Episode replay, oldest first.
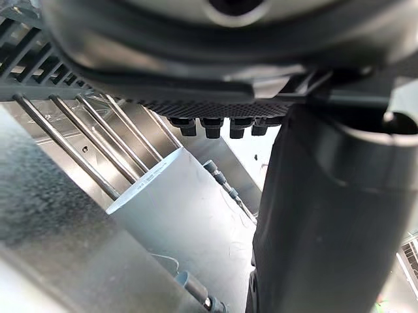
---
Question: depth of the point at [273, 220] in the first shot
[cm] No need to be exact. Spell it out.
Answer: Six centimetres

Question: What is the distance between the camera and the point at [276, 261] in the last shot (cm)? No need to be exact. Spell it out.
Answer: Six centimetres

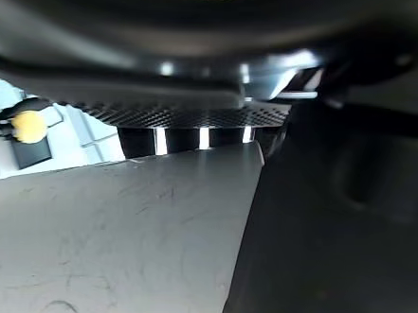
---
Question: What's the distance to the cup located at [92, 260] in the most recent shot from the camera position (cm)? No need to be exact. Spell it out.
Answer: Seven centimetres

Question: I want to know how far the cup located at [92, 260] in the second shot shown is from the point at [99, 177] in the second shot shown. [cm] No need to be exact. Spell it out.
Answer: Two centimetres

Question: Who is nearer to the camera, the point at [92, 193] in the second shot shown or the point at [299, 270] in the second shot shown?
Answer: The point at [299, 270] in the second shot shown

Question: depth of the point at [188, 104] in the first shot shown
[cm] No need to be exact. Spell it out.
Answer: Six centimetres

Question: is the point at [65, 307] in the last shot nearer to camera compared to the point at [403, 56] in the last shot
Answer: No

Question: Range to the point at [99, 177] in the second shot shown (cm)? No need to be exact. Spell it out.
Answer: Eight centimetres

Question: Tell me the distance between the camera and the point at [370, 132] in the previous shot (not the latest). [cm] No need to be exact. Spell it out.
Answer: Four centimetres

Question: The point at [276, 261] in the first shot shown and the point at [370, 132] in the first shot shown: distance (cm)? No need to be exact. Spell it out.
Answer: Five centimetres

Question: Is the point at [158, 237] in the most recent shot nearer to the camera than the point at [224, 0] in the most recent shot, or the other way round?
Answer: The point at [224, 0] in the most recent shot

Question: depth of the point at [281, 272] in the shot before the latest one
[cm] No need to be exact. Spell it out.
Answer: Six centimetres

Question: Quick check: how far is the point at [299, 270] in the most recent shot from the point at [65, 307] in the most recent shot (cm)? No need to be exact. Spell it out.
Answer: Six centimetres

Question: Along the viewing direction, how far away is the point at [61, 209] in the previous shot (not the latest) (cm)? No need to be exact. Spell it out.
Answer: Eight centimetres

